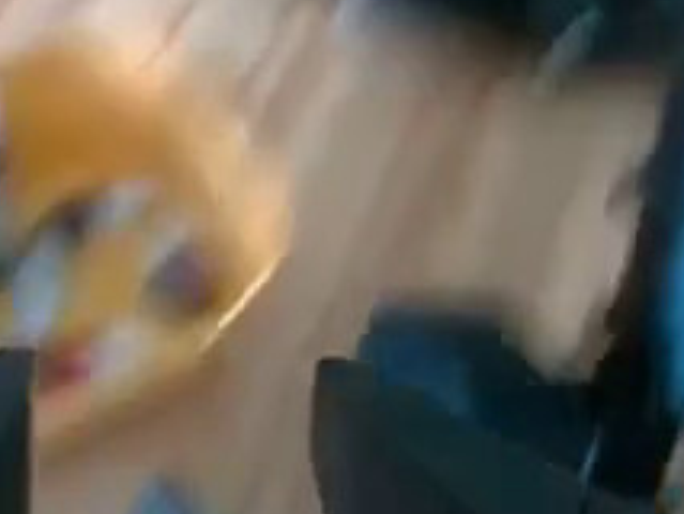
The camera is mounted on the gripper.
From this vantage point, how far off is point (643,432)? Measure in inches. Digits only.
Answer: 11.9
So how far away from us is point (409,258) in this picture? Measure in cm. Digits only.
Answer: 48.8
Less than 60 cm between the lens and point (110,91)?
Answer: Yes
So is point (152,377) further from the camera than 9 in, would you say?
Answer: Yes
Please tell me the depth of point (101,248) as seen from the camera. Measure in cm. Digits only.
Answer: 45.2
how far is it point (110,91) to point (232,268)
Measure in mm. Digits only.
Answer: 91
